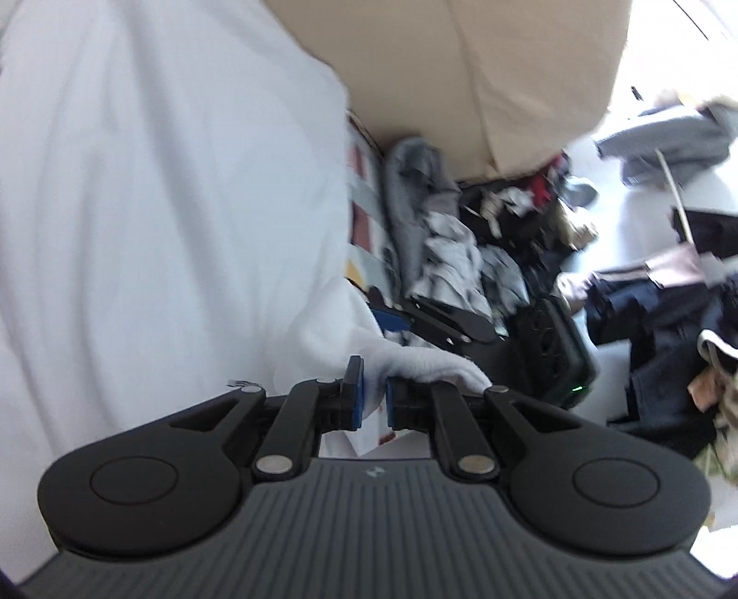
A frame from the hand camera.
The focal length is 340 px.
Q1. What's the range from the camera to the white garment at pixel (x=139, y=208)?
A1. 21.1 centimeters

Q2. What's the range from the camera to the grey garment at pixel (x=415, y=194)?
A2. 76.9 centimeters

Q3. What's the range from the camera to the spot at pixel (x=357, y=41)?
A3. 38.1 centimeters

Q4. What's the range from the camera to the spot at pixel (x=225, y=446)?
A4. 6.7 centimeters

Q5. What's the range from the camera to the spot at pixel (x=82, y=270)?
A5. 16.1 centimeters

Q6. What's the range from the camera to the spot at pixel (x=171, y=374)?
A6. 21.9 centimeters

